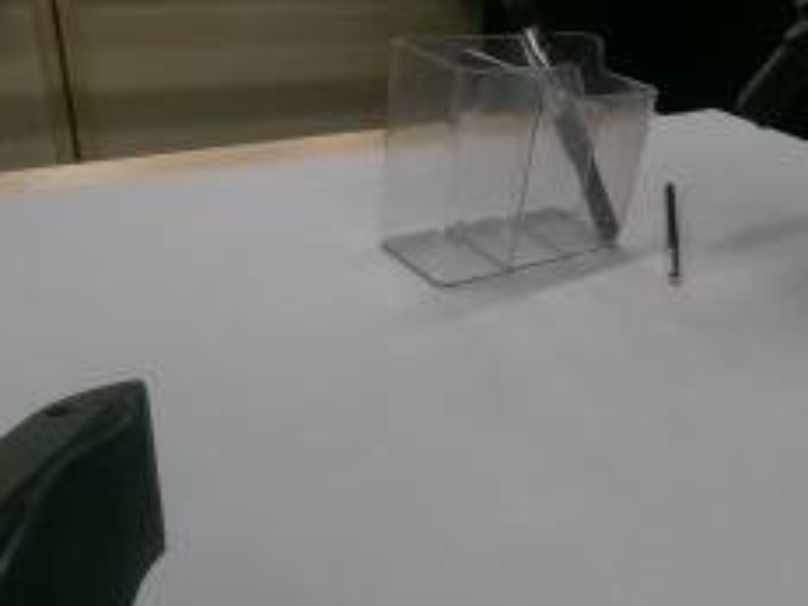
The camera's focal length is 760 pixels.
Report the depth value at the organizer. In inches, please. A rough figure will do. Write numbers in words.
thirteen inches

Is the breadth of the organizer smaller than 10 inches?
yes

